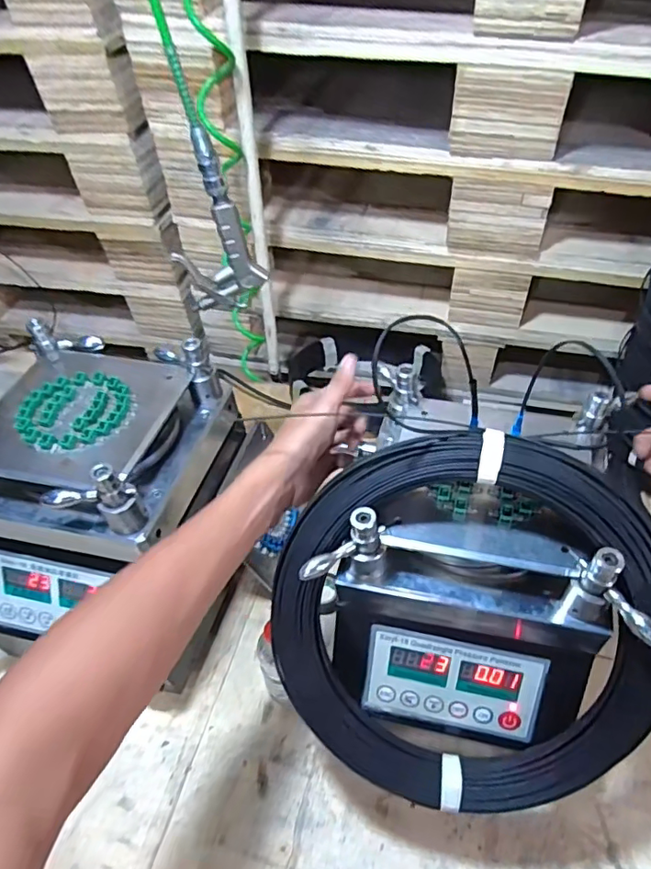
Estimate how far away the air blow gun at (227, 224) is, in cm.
56.2
